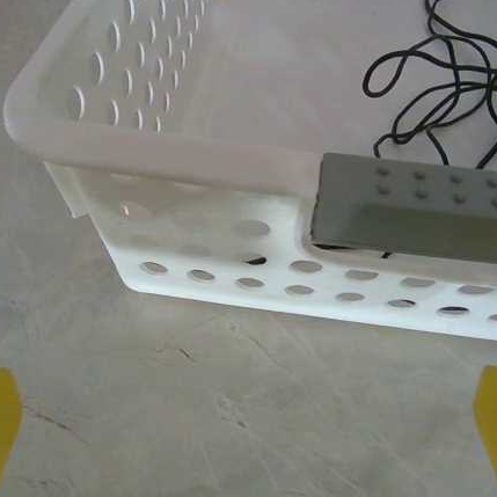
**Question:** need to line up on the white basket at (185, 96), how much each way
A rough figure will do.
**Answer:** Slide 3 cm left and 3 cm up.

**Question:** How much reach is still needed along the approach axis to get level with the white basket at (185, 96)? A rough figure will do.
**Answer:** I'd say 14 cm.

